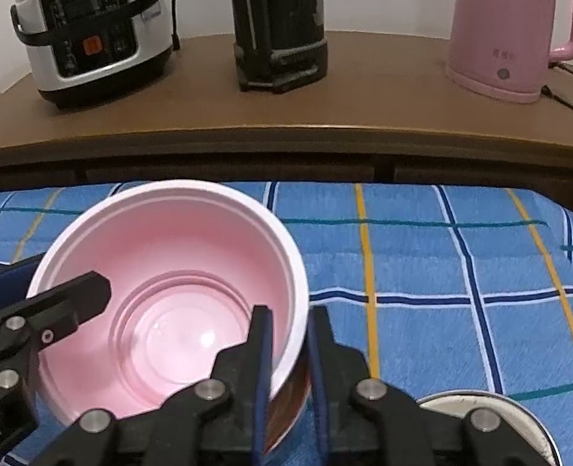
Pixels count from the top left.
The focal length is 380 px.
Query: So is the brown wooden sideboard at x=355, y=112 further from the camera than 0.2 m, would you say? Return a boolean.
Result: true
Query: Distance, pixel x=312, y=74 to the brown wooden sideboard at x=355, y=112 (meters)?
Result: about 0.090 m
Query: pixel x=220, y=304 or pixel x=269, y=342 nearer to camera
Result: pixel x=269, y=342
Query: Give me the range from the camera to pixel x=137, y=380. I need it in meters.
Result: about 0.157 m
